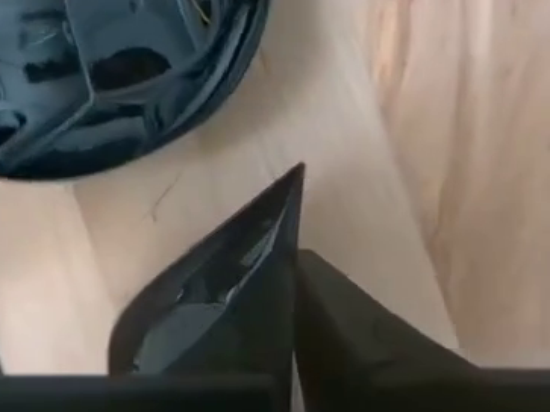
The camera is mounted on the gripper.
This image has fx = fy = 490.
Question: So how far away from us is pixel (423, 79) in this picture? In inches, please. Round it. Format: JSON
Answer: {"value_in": 4}

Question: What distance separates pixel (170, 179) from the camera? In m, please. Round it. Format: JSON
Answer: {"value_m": 0.14}

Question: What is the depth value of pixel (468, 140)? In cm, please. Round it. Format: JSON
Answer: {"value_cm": 11}

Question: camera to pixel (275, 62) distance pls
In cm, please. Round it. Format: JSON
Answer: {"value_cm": 12}

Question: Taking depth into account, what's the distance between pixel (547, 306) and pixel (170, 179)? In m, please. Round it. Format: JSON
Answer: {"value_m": 0.10}

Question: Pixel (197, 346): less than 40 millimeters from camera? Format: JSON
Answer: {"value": false}

